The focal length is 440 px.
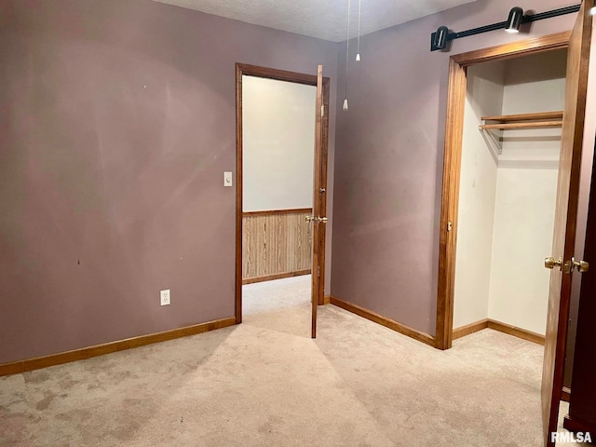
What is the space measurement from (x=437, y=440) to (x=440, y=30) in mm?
2578

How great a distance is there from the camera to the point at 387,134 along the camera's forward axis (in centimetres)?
357

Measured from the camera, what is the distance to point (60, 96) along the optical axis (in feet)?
9.03

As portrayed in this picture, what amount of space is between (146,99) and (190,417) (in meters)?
2.08

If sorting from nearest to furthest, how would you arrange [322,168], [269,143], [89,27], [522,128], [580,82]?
[580,82] < [89,27] < [522,128] < [322,168] < [269,143]

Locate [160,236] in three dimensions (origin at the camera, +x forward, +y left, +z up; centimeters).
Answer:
(324, 101, -9)

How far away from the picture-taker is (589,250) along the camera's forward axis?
2.11 m

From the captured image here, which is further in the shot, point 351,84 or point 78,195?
point 351,84

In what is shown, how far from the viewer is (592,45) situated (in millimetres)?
2342

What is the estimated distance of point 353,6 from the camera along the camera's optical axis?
9.91 ft

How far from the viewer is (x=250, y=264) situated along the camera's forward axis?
16.5 ft

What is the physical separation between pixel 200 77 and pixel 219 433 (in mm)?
2407

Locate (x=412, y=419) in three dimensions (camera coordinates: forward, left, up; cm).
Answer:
(235, -61, -104)

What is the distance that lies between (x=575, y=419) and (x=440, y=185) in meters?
1.63

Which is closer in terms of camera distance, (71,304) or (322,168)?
(71,304)

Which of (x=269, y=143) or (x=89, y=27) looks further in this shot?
(x=269, y=143)

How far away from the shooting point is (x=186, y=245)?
3373 mm

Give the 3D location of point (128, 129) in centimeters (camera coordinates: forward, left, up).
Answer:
(301, 116, 64)

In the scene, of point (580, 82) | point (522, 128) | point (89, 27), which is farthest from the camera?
point (522, 128)

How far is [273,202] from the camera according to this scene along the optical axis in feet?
16.8

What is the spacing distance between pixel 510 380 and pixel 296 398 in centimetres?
137

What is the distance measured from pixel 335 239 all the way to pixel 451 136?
1.53 metres

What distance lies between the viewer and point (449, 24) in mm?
3072
